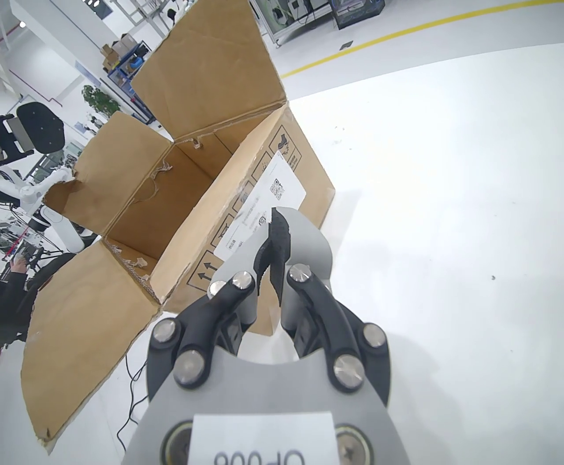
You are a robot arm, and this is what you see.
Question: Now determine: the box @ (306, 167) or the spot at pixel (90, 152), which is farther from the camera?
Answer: The spot at pixel (90, 152)

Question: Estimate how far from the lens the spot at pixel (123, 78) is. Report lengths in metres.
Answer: 4.673 meters

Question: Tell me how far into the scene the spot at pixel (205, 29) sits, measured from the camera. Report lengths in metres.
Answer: 0.206 meters

